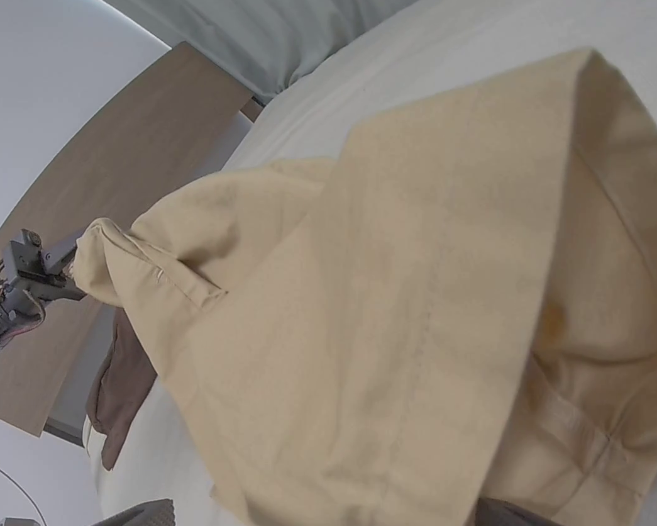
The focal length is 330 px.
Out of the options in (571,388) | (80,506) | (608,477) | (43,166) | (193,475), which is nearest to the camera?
(608,477)

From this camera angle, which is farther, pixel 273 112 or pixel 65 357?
pixel 273 112

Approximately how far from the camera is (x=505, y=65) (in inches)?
10.66

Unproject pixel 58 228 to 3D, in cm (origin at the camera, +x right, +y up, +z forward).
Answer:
(-79.1, 14.2, 81.2)

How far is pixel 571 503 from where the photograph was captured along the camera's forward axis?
7.2 cm

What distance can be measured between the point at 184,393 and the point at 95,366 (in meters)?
0.853

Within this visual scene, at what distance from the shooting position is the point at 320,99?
0.699m

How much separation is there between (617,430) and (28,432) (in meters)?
1.119

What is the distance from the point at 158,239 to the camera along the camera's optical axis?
0.258m

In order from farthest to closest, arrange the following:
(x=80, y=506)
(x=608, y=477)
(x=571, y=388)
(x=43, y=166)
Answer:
(x=43, y=166) > (x=80, y=506) > (x=571, y=388) > (x=608, y=477)

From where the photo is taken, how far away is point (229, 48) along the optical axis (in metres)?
1.239

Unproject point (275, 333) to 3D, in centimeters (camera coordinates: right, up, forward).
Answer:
(-2.0, -2.6, 12.2)

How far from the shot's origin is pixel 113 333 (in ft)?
1.778

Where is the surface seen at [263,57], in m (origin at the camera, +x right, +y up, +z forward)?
(-0.252, 0.838, 1.244)

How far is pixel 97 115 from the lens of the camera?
3.137 feet

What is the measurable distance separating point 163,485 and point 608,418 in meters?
0.348

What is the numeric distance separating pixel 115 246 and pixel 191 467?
8.07 inches

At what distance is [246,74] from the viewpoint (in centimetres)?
132.0

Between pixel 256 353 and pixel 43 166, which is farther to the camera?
pixel 43 166

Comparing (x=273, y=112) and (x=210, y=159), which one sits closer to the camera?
(x=273, y=112)

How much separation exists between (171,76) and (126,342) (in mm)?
1130

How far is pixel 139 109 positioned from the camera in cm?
105.4

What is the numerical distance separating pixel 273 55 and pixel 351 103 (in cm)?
94.6
